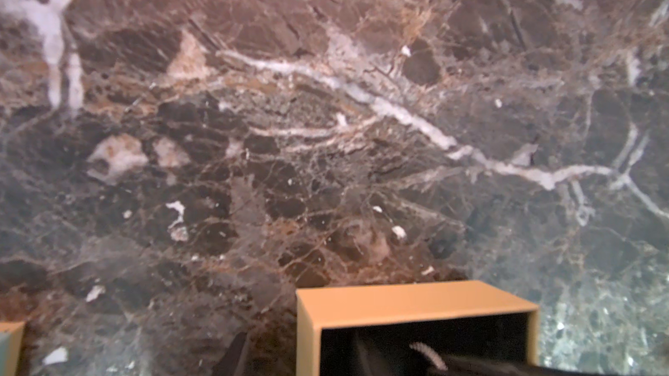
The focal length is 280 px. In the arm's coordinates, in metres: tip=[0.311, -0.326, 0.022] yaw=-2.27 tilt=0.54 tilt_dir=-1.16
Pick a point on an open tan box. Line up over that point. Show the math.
Open tan box: pixel (414, 302)
Going straight down, the gripper lands at: (299, 346)
Gap right in the picture ~ 0.037 m
Gap up in the picture ~ 0.014 m
Picture right, in the arm's axes = (cos(yaw), sin(yaw)) = (cos(-2.27), sin(-2.27)) = (-0.644, -0.765)
Picture up, in the arm's axes = (-sin(yaw), cos(yaw)) = (0.765, -0.644)
Move = gap right * picture right + gap up * picture up = 0.037 * (-0.644, -0.765) + 0.014 * (0.765, -0.644) = (-0.013, -0.037) m
Target = tip + move = (0.311, -0.326) + (-0.013, -0.037) = (0.298, -0.363) m
Distance to move = sqrt((-0.013)**2 + (-0.037)**2) = 0.039 m
Already lined up (within 0.02 m)? 0.039 >= 0.02, so no
